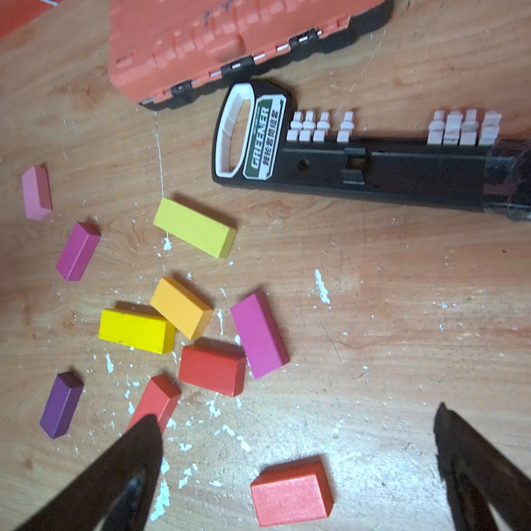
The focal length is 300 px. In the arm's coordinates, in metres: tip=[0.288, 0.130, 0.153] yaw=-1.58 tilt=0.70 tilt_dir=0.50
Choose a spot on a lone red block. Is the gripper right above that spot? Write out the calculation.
Lone red block: at (291, 492)
Where the gripper would land: (371, 357)
Gap right in the image: about -0.059 m
Gap up in the image: about -0.094 m
Image right, in the arm's axes = (cos(yaw), sin(yaw)) = (cos(-1.58), sin(-1.58)) = (-0.009, -1.000)
Image up, in the arm's axes = (-sin(yaw), cos(yaw)) = (1.000, -0.009)
Move = gap right * image right + gap up * image up = -0.059 * (-0.009, -1.000) + (-0.094) * (1.000, -0.009) = (-0.093, 0.060) m
New position = tip + move = (0.288, 0.130) + (-0.093, 0.060) = (0.195, 0.190) m
Length of the move = sqrt((-0.093)^2 + 0.060^2) = 0.111 m
Lined up (within 0.02 m)? 0.111 >= 0.02, so no
